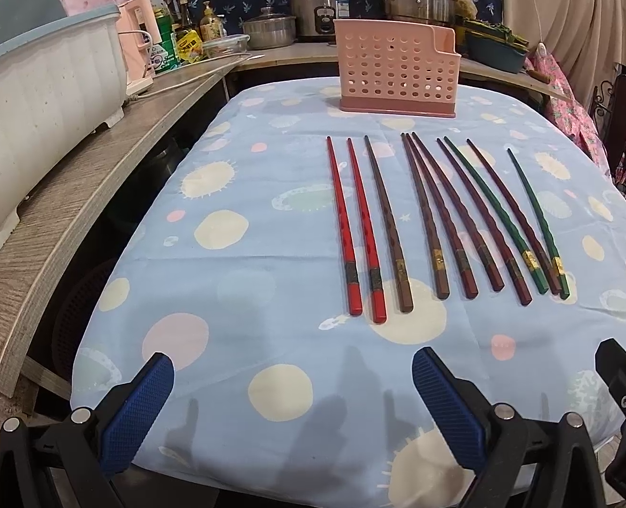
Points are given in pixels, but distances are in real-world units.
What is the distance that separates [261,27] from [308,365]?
99.6 centimetres

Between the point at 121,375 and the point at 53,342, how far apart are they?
1.373 ft

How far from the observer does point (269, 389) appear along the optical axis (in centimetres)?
14.9

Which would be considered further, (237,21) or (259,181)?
(237,21)

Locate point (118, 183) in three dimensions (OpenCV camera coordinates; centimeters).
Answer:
(-18.0, -6.9, 22.4)

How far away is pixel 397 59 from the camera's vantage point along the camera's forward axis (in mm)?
335

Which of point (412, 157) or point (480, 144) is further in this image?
point (480, 144)

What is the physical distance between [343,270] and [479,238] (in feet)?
0.38

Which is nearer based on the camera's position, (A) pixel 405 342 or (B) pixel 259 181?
(A) pixel 405 342

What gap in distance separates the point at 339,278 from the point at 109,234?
57.6cm

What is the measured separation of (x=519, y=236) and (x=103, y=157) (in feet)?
1.37

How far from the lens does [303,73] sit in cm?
66.3

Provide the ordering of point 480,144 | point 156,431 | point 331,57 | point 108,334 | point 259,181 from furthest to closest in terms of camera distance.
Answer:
point 331,57, point 480,144, point 259,181, point 108,334, point 156,431

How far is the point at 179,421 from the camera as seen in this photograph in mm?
135

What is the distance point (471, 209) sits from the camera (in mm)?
241

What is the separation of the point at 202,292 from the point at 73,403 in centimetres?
13.9

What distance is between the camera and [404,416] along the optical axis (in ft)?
0.44

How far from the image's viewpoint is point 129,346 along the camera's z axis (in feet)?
0.55

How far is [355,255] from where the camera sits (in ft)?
0.70

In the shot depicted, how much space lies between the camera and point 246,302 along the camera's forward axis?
19.1cm

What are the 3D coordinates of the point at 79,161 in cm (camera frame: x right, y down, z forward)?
(-27.6, -11.6, 25.5)

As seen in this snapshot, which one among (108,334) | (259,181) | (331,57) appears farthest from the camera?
(331,57)

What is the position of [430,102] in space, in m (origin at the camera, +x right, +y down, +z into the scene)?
(0.183, -0.232, 0.379)
